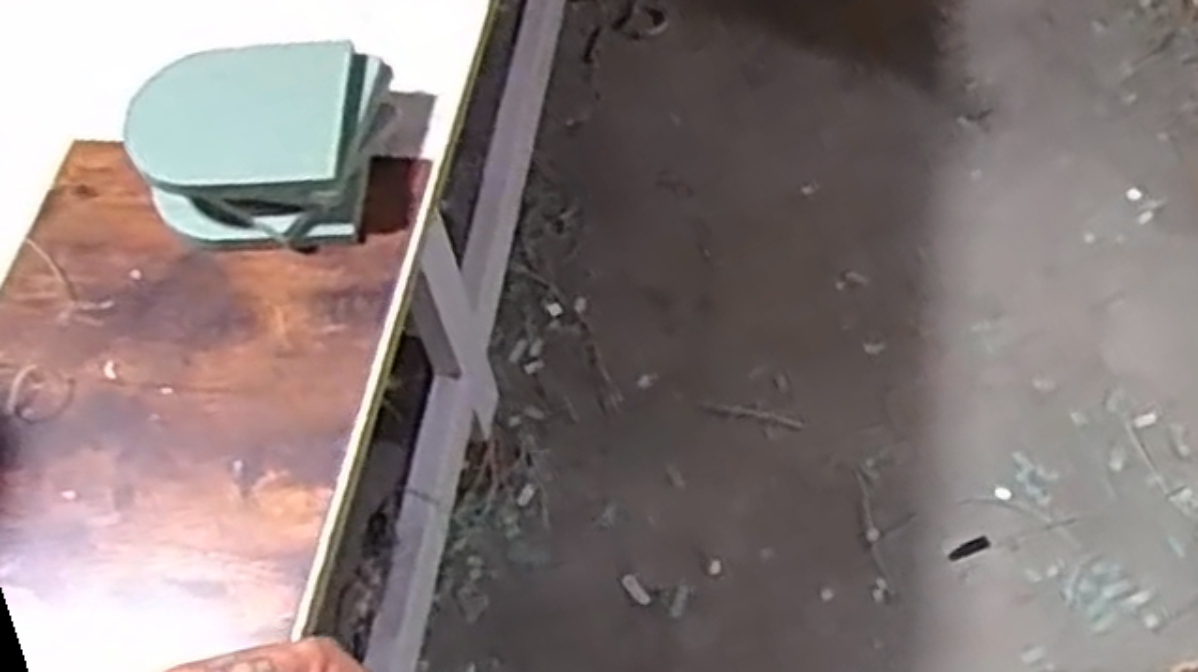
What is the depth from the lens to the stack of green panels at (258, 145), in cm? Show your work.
Edges: (125, 113), (395, 113)
Real size across the line of sight ≈ 20.5 cm
Size in the image = 395 - 125 = 270 px
Focal length ≈ 1250 px
Depth = focal length * real size / size in the image = 1250 * 20.5 / 270 = 94.9 cm
